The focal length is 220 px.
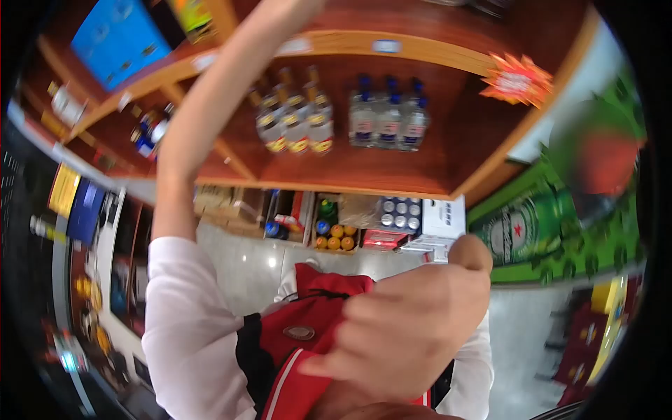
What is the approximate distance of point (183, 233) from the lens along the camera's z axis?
20.7 centimetres

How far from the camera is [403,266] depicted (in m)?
1.522

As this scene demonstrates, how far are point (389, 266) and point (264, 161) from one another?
4.359 ft

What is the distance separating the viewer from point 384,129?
58.5cm

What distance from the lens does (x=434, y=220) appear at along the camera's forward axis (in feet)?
3.053

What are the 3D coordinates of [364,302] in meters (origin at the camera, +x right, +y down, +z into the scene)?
(0.024, 0.064, 0.118)

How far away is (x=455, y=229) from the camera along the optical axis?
36.16 inches

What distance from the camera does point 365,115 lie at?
1.829 feet

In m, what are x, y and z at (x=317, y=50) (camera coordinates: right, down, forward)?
(-0.010, -0.185, 0.224)

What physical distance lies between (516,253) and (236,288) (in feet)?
6.318

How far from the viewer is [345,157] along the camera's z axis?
0.708 m

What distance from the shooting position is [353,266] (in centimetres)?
162.5

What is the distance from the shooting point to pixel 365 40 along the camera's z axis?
0.201 metres

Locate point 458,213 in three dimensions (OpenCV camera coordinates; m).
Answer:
(0.660, 0.081, 0.914)
